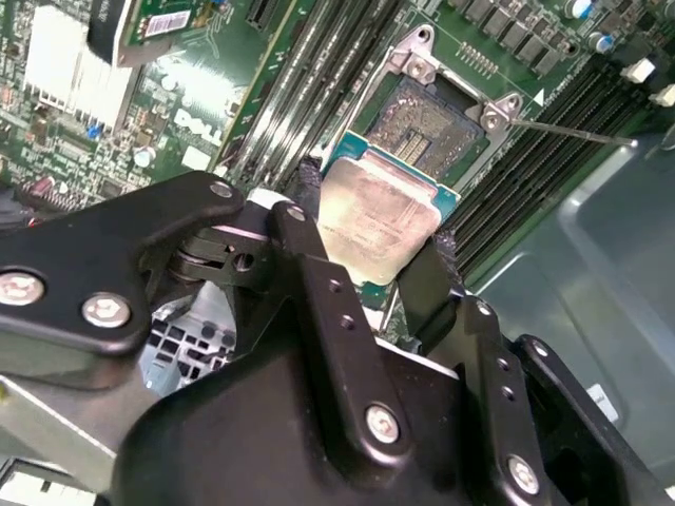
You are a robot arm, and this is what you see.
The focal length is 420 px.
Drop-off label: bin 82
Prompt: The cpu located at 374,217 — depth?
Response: 5.6 inches.

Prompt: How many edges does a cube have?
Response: Twelve edges

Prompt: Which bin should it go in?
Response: It should go in bin 82.

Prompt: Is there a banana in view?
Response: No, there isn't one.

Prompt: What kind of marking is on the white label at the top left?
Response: Barcode

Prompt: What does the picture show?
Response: A black robotic gripper holds a silvery processor near an open socket on a green circuit board.

